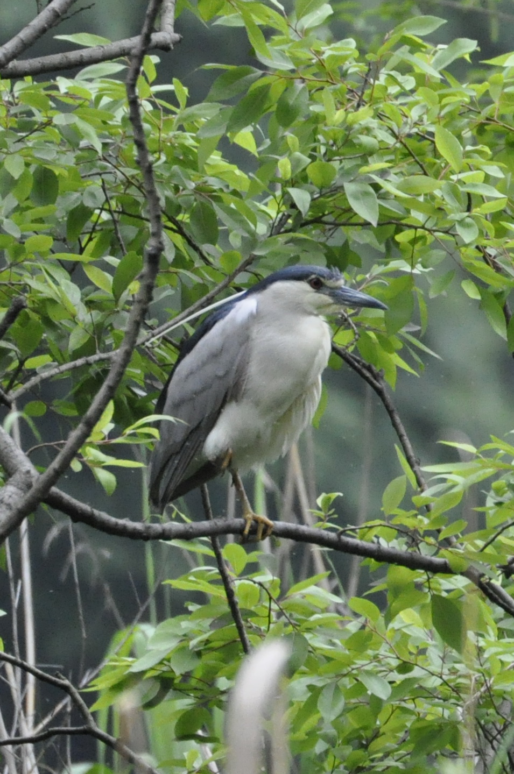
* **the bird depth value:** 6.8 feet
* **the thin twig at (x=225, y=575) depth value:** 5.4 feet
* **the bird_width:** 0.7 feet
